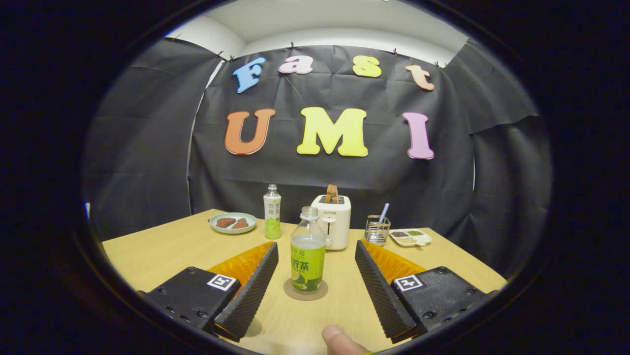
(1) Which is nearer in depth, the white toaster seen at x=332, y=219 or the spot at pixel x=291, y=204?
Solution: The white toaster seen at x=332, y=219.
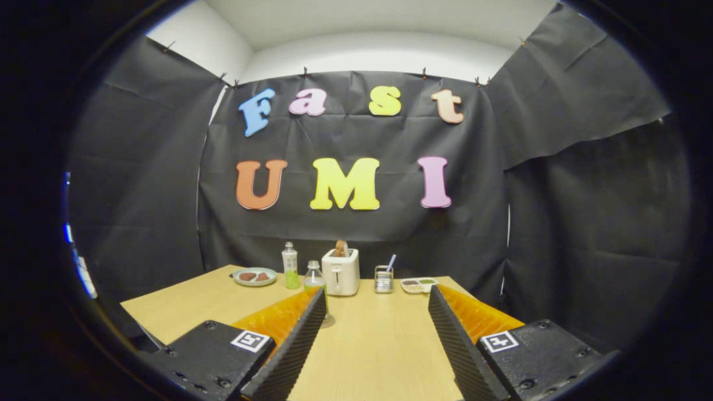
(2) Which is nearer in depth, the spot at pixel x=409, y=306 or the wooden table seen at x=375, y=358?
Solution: The wooden table seen at x=375, y=358.
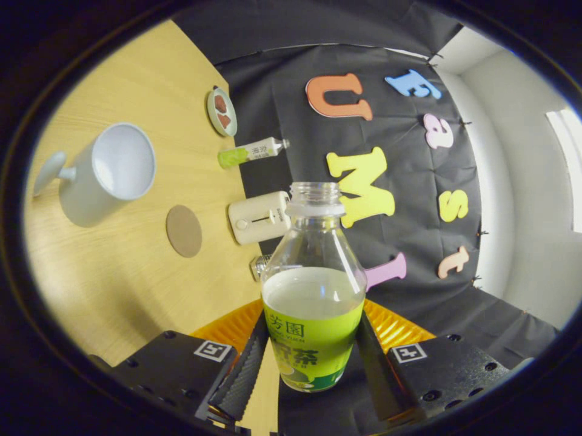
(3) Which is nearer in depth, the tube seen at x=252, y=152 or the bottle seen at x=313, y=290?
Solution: The bottle.
